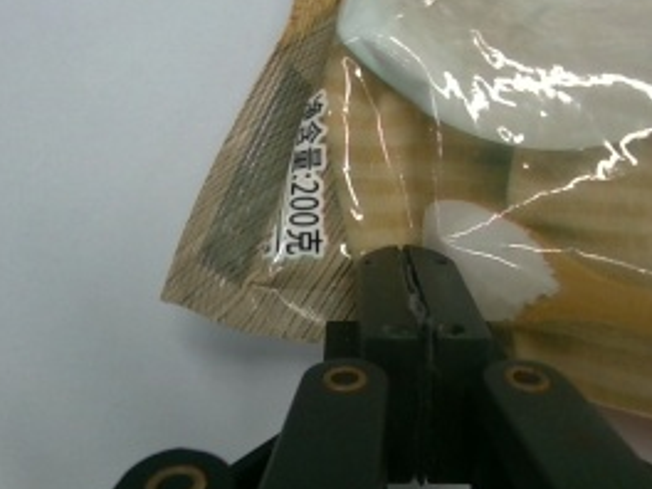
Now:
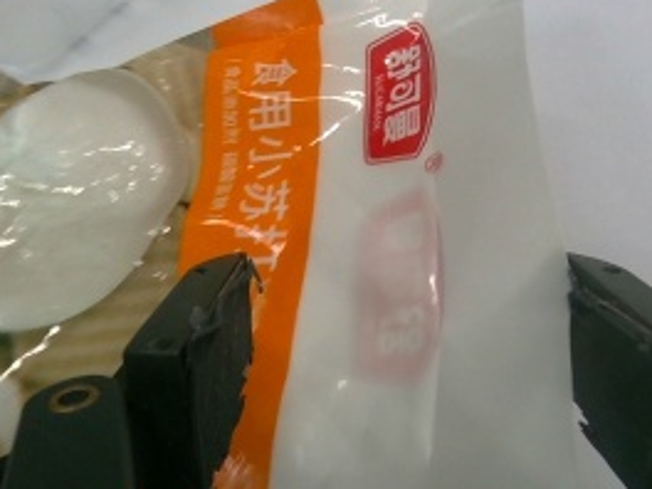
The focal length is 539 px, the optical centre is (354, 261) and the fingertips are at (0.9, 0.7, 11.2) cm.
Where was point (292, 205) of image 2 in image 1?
out of view
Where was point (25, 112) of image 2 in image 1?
out of view
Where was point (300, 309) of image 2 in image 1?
out of view
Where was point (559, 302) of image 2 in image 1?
out of view
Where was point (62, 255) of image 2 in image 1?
[606, 49]
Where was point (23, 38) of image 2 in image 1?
out of view
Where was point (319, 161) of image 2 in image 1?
out of view
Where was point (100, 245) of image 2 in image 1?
out of view
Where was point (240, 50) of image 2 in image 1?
out of view
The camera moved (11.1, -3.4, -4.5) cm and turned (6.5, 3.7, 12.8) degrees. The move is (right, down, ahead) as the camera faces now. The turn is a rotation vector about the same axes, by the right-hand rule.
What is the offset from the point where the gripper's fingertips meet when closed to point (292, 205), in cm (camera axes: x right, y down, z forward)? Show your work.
Same point in image 1: out of view, so can't triangulate
Depth by eye ≈ 14.3 cm
Right of the camera = (x − centre x) × depth / focal length = (292 − 354) × 14.3 / 539 = -1.6 cm
Down from the camera = (y − centre y) × depth / focal length = (205 − 261) × 14.3 / 539 = -1.5 cm
From the fingertips = (right, down, depth) − fingertips = (-1.6, -1.5, 14.3) − (0.9, 0.7, 11.2) = (-2.5, -2.2, 3.1) cm
Between the fingers? no
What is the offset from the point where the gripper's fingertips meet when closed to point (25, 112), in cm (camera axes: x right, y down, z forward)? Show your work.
Same point in image 1: out of view, so can't triangulate
Depth by eye ≈ 16.6 cm
Right of the camera = (x − centre x) × depth / focal length = (25 − 354) × 16.6 / 539 = -10.1 cm
Down from the camera = (y − centre y) × depth / focal length = (112 − 261) × 16.6 / 539 = -4.6 cm
From the fingertips = (right, down, depth) − fingertips = (-10.1, -4.6, 16.6) − (0.9, 0.7, 11.2) = (-11.0, -5.3, 5.4) cm
Between the fingers? no
